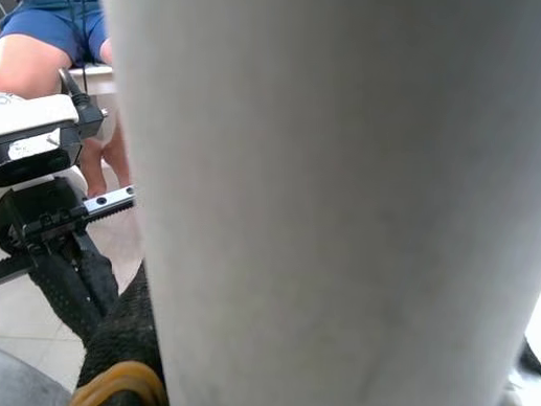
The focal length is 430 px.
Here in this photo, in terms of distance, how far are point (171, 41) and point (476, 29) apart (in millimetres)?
32

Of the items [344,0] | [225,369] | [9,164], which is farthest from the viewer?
[9,164]

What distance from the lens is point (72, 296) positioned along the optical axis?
22.0cm

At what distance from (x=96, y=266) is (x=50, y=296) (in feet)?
0.092

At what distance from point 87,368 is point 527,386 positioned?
0.224 ft

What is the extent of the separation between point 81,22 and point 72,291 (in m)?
0.879

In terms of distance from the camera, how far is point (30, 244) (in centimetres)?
22.0

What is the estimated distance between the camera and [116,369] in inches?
2.44

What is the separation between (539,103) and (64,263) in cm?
23.5

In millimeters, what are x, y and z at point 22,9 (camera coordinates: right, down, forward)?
(-556, -432, 883)

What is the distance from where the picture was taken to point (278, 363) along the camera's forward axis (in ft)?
0.193

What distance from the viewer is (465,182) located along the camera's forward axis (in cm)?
4.8

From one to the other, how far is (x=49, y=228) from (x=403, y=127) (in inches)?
8.83

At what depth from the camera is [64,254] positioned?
0.231 metres

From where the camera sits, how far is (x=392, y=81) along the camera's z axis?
43 mm

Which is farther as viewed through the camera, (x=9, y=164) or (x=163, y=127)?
(x=9, y=164)

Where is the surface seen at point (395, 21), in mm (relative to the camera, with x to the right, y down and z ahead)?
(12, -18, 41)

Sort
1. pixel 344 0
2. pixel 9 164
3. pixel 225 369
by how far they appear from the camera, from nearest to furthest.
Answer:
pixel 344 0 < pixel 225 369 < pixel 9 164

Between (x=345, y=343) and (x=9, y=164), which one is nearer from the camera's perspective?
(x=345, y=343)

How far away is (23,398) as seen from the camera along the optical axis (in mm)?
319

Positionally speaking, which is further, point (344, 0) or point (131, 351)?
point (131, 351)

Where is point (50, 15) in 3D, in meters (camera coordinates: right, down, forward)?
(-0.492, -0.421, 0.888)

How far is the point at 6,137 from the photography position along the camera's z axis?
0.195 m
